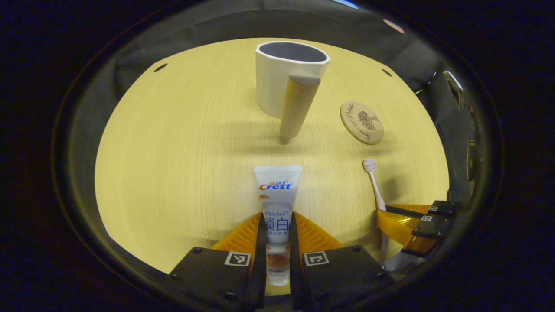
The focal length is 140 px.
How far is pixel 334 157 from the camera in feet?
0.645

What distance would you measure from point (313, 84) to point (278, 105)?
0.095 metres

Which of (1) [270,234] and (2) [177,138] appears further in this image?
(2) [177,138]

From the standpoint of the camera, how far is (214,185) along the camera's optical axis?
0.169 m

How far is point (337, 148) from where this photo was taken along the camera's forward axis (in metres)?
0.201

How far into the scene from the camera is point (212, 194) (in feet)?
0.540

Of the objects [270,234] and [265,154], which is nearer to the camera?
[270,234]

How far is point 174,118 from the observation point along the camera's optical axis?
0.192 meters

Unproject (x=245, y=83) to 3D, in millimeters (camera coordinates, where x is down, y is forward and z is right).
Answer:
(-169, 228, -63)

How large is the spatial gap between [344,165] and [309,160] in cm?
5.8

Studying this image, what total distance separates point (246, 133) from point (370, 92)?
332mm

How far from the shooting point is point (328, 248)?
0.245ft

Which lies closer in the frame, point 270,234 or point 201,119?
point 270,234

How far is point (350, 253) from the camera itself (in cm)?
5.8

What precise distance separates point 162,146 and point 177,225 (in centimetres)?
14.8

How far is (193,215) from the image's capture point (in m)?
0.152

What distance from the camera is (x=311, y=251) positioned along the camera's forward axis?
74 millimetres

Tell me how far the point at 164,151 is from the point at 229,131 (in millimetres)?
122

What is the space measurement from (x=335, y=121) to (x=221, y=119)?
0.190 meters

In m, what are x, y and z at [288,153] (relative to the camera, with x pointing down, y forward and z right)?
(-0.010, 0.192, 0.016)

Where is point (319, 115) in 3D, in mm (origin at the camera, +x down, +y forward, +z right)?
(-85, 217, 71)
